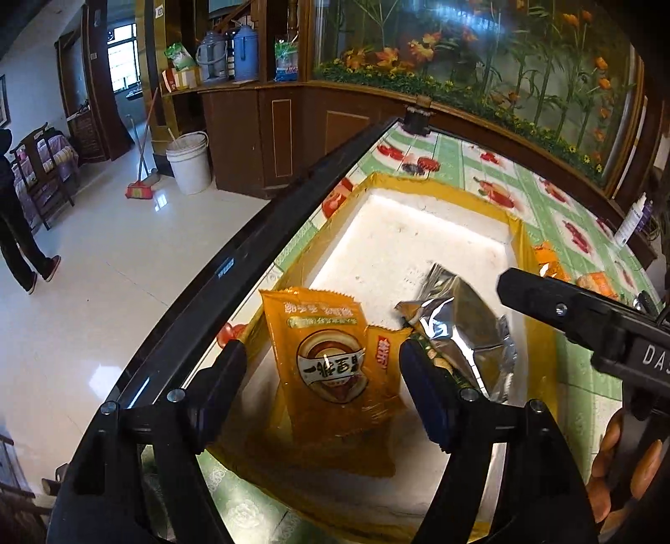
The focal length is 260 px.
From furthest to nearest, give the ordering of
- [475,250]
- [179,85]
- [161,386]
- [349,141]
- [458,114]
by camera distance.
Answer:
[179,85] > [458,114] > [349,141] > [475,250] > [161,386]

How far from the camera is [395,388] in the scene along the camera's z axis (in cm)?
13.8

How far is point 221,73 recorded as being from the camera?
1.06 m

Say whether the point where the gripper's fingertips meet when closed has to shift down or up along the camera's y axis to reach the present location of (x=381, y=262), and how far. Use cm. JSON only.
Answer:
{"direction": "up", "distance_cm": 4.5}

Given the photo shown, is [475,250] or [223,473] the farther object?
[475,250]

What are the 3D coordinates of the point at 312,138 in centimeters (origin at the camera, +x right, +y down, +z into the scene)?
(-5.4, -75.5, 129.8)

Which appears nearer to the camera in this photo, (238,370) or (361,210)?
(238,370)

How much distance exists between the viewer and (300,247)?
215 mm

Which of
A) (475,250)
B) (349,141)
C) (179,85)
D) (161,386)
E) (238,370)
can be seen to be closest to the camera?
(238,370)

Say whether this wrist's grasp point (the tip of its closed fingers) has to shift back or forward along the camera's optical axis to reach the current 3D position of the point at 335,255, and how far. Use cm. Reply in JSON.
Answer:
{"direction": "forward", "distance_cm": 9.4}

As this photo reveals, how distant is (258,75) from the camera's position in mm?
1089

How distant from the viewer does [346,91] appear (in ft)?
3.38

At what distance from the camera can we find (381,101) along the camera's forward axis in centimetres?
100.6

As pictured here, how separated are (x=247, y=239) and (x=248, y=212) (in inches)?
52.61

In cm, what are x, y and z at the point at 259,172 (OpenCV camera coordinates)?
(-36.7, -59.9, 140.6)

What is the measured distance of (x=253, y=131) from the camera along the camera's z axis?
1.22 metres

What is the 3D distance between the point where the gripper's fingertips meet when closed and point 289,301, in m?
0.03

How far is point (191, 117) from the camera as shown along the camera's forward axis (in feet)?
4.78

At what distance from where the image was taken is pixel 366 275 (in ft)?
0.70

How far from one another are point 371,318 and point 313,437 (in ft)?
0.33

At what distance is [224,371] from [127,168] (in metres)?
3.06

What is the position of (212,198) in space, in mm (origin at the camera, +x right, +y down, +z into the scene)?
(-734, -505, 1568)

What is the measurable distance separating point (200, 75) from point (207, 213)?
89.5 centimetres

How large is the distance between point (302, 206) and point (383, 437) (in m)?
0.21

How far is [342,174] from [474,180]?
0.24 metres

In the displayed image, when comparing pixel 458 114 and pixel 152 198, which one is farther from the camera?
pixel 152 198

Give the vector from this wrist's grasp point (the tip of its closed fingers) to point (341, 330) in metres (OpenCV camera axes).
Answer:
(0.011, -0.004, 0.007)
